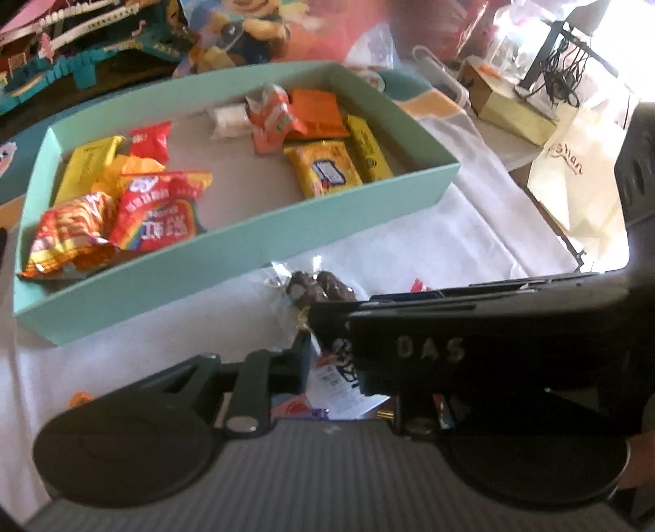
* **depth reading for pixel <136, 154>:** 24.7 centimeters
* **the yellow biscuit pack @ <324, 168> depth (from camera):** 26.7 centimeters
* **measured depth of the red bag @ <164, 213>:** 21.1 centimeters
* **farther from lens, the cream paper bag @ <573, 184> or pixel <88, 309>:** the cream paper bag @ <573, 184>
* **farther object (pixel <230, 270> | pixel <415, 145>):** pixel <415, 145>
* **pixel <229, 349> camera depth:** 19.1 centimeters
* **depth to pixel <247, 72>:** 30.9 centimeters
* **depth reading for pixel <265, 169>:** 28.3 centimeters
